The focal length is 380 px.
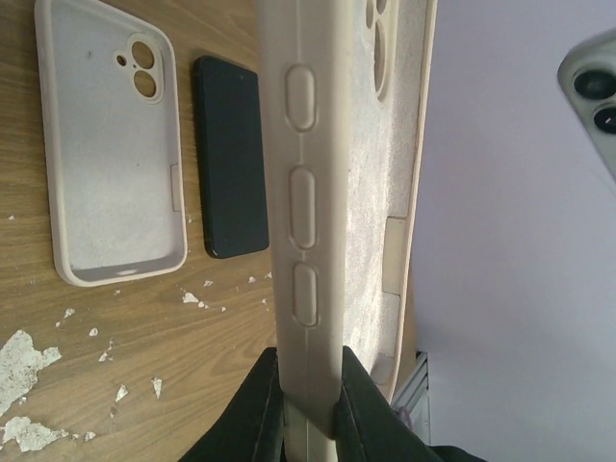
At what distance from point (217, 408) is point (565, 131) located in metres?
0.662

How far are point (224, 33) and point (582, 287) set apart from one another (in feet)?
2.182

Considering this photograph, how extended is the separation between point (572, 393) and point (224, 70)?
0.752 meters

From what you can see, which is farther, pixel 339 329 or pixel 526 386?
pixel 526 386

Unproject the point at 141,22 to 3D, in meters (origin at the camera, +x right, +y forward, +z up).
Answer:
(-0.098, 0.222, 0.126)

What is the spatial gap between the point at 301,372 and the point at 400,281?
0.379 feet

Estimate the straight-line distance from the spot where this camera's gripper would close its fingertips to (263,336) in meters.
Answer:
0.244

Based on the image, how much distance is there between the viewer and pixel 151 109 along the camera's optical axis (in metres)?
0.233

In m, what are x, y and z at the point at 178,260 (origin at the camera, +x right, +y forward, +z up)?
(-0.082, 0.240, -0.016)

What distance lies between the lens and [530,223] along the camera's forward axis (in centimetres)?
65.0

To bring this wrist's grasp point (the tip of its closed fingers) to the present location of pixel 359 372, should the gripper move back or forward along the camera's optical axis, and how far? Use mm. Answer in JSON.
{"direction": "back", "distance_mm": 21}

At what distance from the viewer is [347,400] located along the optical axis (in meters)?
0.066

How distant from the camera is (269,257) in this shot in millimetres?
338

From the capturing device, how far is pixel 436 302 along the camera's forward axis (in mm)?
746

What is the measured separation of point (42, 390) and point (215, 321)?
11.6 centimetres

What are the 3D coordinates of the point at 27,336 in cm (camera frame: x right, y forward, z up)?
(-13.3, 17.8, -4.8)

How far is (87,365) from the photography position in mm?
202

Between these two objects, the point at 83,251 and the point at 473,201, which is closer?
the point at 83,251

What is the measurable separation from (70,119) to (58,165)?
0.085 ft

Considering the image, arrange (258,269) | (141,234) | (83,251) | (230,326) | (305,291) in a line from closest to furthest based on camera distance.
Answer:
(305,291) < (83,251) < (141,234) < (230,326) < (258,269)

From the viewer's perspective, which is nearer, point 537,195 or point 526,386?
point 537,195

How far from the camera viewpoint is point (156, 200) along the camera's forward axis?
0.235 m

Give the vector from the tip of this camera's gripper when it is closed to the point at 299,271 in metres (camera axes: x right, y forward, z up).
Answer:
(-0.002, -0.032, 0.028)

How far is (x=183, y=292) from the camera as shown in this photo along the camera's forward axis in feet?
0.844

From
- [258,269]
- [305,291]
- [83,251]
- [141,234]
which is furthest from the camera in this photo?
[258,269]

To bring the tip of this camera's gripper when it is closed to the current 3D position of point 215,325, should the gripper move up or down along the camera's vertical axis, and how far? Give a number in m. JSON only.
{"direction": "down", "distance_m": 0.033}

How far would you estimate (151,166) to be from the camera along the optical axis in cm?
23.2
